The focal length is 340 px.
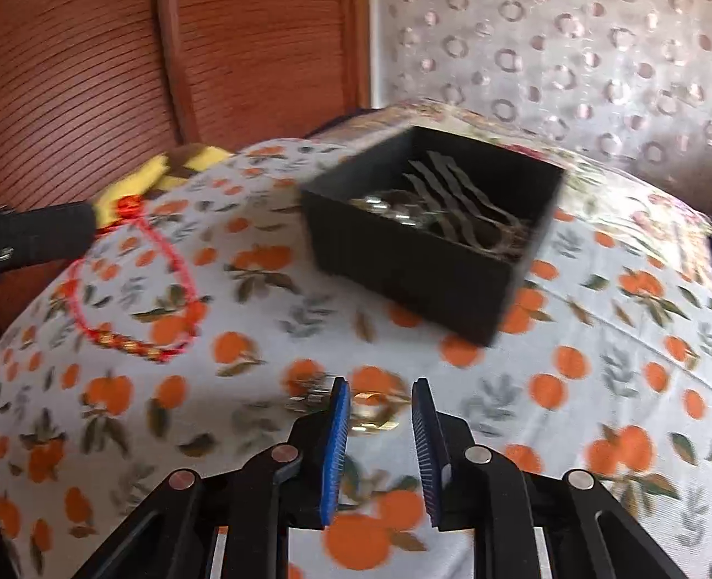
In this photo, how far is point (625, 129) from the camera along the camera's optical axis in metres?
1.256

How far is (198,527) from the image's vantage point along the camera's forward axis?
0.196 ft

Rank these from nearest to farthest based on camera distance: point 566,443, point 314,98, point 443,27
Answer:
point 566,443 → point 314,98 → point 443,27

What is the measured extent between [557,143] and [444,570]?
210.3 centimetres

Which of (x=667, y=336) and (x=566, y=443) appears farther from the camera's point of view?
(x=667, y=336)

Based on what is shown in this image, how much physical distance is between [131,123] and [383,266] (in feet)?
2.726

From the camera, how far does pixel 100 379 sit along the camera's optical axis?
0.167 metres

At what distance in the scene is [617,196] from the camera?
2.595ft

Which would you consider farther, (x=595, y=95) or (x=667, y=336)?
(x=595, y=95)

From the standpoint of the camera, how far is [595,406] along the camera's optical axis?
0.131m

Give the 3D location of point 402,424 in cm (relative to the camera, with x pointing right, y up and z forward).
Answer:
(2.0, -6.0, 14.1)

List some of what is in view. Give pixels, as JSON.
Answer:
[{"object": "bracelet", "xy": [135, 287]}]

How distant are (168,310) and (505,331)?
210 millimetres

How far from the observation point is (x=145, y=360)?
0.176 m

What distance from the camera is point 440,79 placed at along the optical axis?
1773mm

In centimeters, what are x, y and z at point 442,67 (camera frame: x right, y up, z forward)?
(49.8, 137.2, 171.5)

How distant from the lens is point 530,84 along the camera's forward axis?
4.815 ft

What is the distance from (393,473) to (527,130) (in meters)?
2.087
